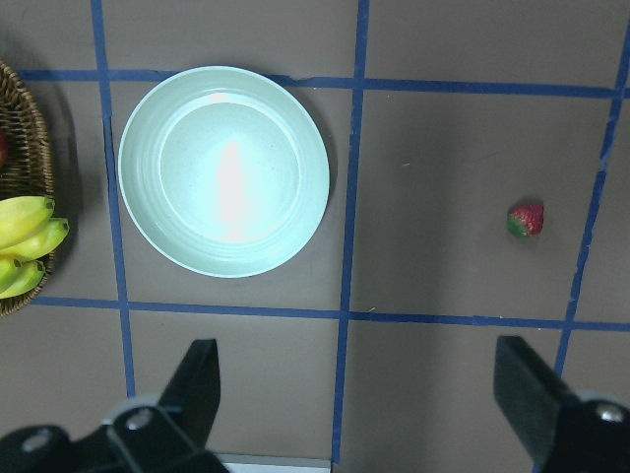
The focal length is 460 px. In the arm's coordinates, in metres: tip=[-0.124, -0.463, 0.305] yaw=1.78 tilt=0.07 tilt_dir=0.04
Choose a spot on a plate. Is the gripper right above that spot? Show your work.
Plate: at (223, 176)
Spot straight below the gripper: (344, 190)
Offset right in the image ≈ -0.117 m
Offset up in the image ≈ 0.017 m
Image right, in the arm's axes = (cos(yaw), sin(yaw)) = (cos(1.78), sin(1.78)) = (-0.208, 0.978)
Image up, in the arm's axes = (-sin(yaw), cos(yaw)) = (-0.978, -0.208)
Move = offset right · image right + offset up · image up = -0.117 · (-0.208, 0.978) + 0.017 · (-0.978, -0.208) = (0.008, -0.118) m
Goal = tip + move = (-0.124, -0.463) + (0.008, -0.118) = (-0.116, -0.581) m
Distance to move = √(0.008² + (-0.118)²) = 0.118 m
Lined up (within 0.02 m)? 0.118 ≥ 0.02, so no
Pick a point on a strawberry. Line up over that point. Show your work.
Strawberry: at (526, 219)
Spot straight below the gripper: (344, 190)
Offset right in the image ≈ 0.168 m
Offset up in the image ≈ -0.026 m
Image right, in the arm's axes = (cos(yaw), sin(yaw)) = (cos(1.78), sin(1.78)) = (-0.208, 0.978)
Image up, in the arm's axes = (-sin(yaw), cos(yaw)) = (-0.978, -0.208)
Move = offset right · image right + offset up · image up = 0.168 · (-0.208, 0.978) + (-0.026) · (-0.978, -0.208) = (-0.010, 0.170) m
Goal = tip + move = (-0.124, -0.463) + (-0.010, 0.170) = (-0.134, -0.293) m
Distance to move = √((-0.010)² + 0.170²) = 0.170 m
Lined up before moving (within 0.02 m)? 0.170 ≥ 0.02, so no
